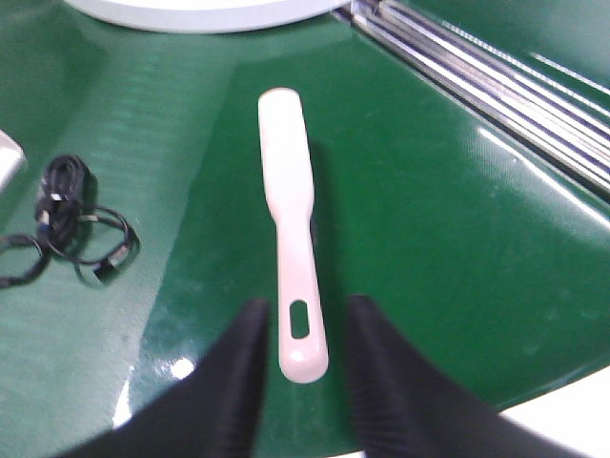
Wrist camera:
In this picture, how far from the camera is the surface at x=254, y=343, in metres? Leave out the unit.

0.094

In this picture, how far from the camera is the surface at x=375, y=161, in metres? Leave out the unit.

0.446

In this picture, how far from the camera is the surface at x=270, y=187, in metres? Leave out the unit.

0.359

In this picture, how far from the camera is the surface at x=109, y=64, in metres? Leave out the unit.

0.554

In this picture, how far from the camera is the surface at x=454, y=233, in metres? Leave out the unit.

0.392

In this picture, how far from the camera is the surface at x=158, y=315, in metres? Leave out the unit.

0.354

